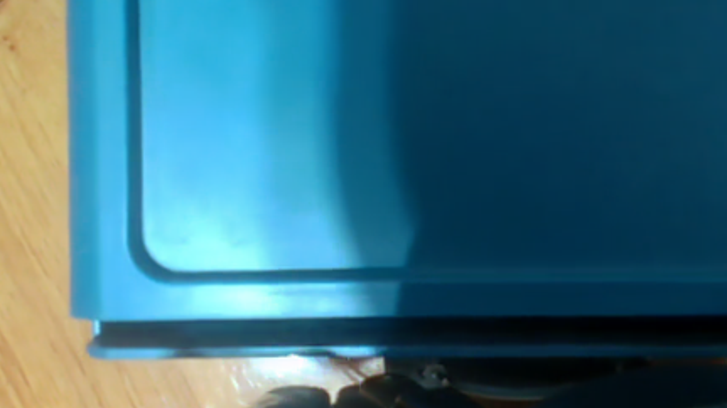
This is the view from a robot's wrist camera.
closest to lens, the point at (356, 334) or the point at (2, 88): The point at (356, 334).
